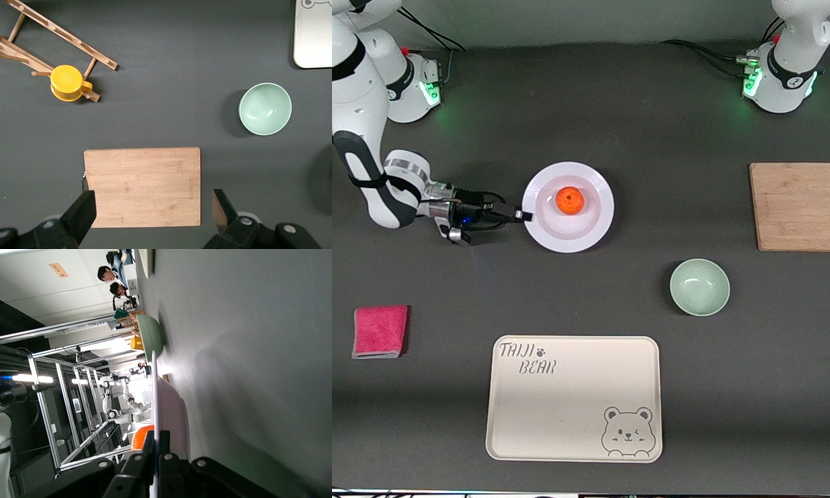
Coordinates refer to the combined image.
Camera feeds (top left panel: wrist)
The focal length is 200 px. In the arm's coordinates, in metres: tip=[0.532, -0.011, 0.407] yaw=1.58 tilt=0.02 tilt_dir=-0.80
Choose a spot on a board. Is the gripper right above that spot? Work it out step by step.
Board: at (142, 187)
Spot straight below the gripper: (166, 133)
Error right in the image ~ -0.072 m
Error up in the image ~ -0.157 m
Image right, in the arm's axes = (cos(yaw), sin(yaw)) = (cos(1.58), sin(1.58)) = (-0.009, 1.000)
Image up, in the arm's axes = (-sin(yaw), cos(yaw)) = (-1.000, -0.009)
Move = error right * image right + error up * image up = -0.072 * (-0.009, 1.000) + (-0.157) * (-1.000, -0.009) = (0.158, -0.071) m
Target = tip + move = (0.532, -0.011) + (0.158, -0.071) = (0.690, -0.082) m
Distance to move = sqrt(0.158**2 + (-0.071)**2) = 0.173 m
Lined up (within 0.02 m)? 0.173 >= 0.02, so no
